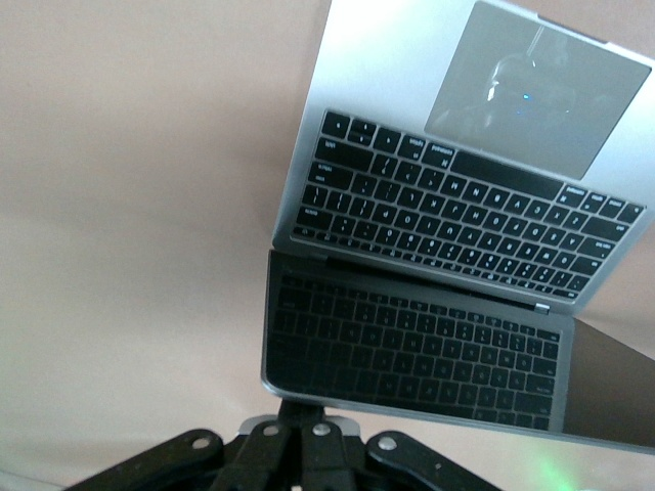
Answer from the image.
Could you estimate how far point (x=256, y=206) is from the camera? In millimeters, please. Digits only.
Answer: 309
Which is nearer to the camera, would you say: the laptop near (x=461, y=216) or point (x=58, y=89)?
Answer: point (x=58, y=89)
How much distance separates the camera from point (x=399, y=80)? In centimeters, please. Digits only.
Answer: 26.2
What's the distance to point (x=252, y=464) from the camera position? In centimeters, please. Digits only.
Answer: 9.6
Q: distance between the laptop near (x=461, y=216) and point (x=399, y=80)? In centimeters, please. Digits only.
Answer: 11.7
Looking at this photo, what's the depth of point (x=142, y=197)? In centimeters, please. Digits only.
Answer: 29.9
